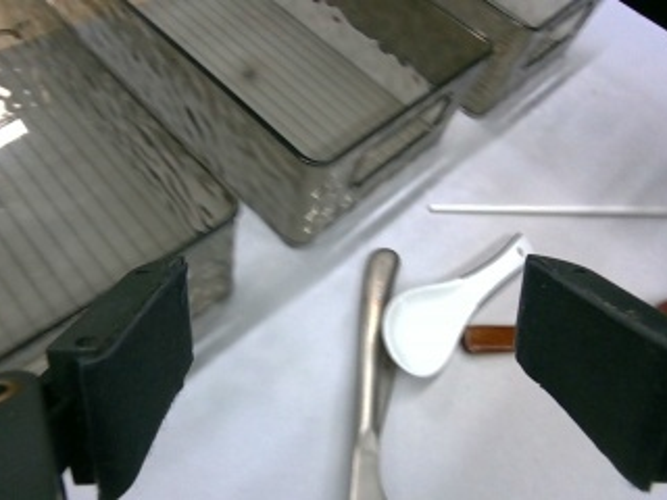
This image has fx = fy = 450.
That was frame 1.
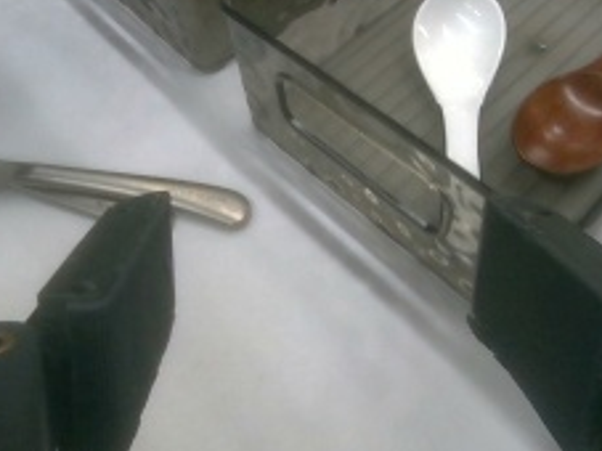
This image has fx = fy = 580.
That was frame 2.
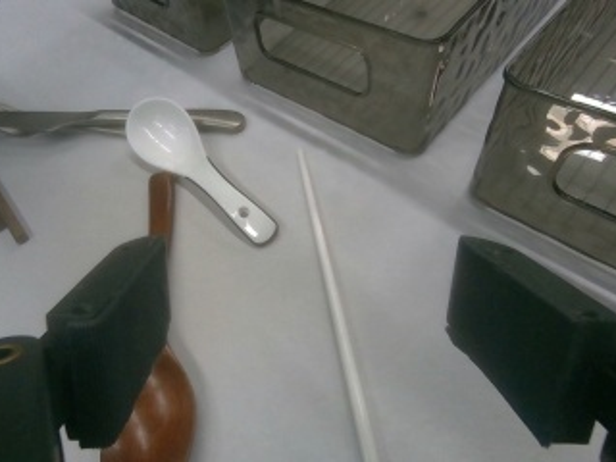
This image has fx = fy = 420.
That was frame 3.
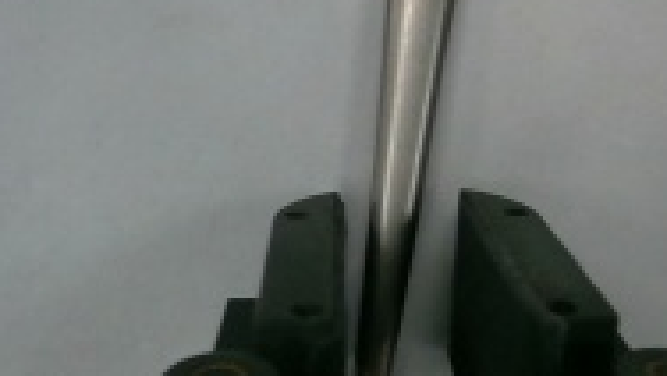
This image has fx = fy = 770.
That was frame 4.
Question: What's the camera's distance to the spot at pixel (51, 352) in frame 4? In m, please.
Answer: 0.110 metres

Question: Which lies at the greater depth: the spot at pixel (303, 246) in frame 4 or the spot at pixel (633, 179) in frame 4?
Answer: the spot at pixel (633, 179) in frame 4

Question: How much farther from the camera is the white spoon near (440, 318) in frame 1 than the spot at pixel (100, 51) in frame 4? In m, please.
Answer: 0.137 metres

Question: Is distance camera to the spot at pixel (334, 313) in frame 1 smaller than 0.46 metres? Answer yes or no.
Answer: yes

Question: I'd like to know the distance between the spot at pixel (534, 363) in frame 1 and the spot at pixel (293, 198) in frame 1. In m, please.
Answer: 0.152 metres

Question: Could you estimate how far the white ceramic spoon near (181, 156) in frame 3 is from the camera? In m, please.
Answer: 0.258 metres

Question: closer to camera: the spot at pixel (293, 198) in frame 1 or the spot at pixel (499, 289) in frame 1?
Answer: the spot at pixel (293, 198) in frame 1

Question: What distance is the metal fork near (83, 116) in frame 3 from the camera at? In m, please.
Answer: 0.285 metres

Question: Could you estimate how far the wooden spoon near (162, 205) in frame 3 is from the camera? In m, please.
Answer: 0.243 metres

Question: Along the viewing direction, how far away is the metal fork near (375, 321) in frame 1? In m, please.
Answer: 0.242 metres

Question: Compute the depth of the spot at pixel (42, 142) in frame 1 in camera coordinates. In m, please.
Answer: 0.263 metres

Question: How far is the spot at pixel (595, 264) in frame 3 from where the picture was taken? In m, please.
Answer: 0.209 metres

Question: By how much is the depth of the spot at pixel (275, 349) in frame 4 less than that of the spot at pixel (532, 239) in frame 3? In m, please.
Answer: 0.149 metres

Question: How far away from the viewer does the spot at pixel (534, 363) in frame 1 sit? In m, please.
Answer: 0.095 metres

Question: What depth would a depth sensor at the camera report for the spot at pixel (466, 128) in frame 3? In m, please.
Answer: 0.264 metres

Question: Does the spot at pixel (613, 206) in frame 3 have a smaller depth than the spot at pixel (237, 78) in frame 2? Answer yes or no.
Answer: yes

